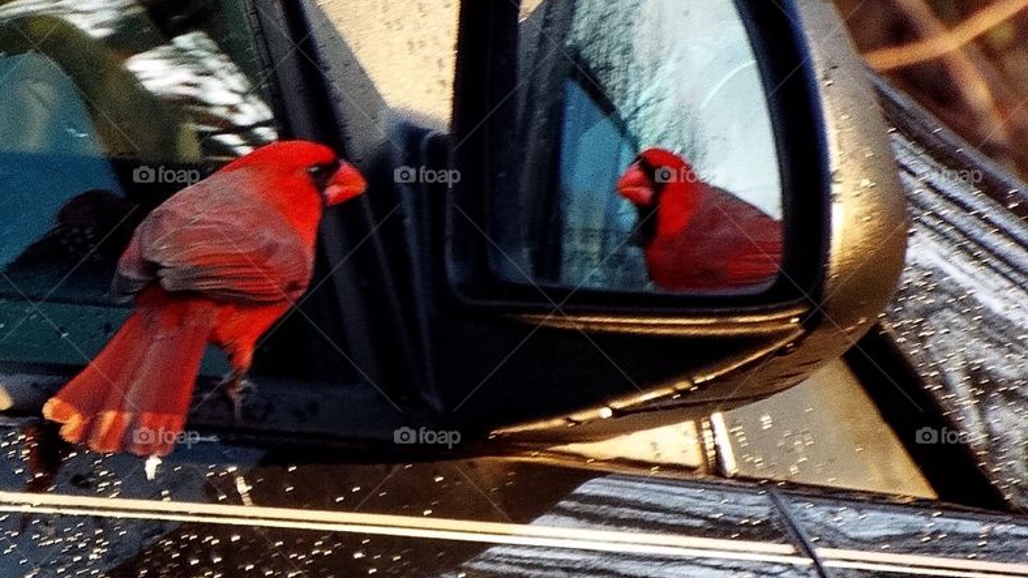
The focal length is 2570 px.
[request] What's the camera depth reading for pixel (x=408, y=347)?
[reply] 1116 mm
[request] Need depth of the mirror glass at (x=634, y=114) from the camera.
[reply] 1129 mm
[request] Give the depth of the black mirror housing relative to the camera.
[reply] 1127 mm
[request] Find the depth of the red cardinal bird at (x=204, y=291).
[reply] 1089 mm
[request] What is the direct line distance between the black mirror housing at (x=626, y=131) and the mirror glass at (x=634, y=114)?
[reply] 8 mm
[request] How far away does pixel (x=532, y=389) sit from the point where this was shot?
[reply] 1065 mm
[request] Find the distance between the red cardinal bird at (x=204, y=291) and pixel (x=667, y=197).
[reply] 200 mm
[request] Tell me the distance between the camera and pixel (x=256, y=163).
[reply] 1128 mm
